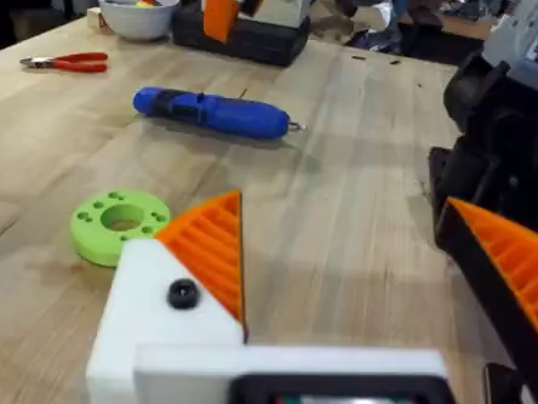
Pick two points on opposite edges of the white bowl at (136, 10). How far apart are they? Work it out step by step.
Real size ≈ 12.6 cm
Edge pixels: (102, 13), (172, 13)
Apparent size = 172 − 102 = 70 px
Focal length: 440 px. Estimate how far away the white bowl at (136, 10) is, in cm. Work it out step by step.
Depth = focal length × real size / apparent size = 440 × 12.6 / 70 = 79.2 cm
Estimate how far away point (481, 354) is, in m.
0.337
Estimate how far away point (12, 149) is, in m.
0.505
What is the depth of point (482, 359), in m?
0.333
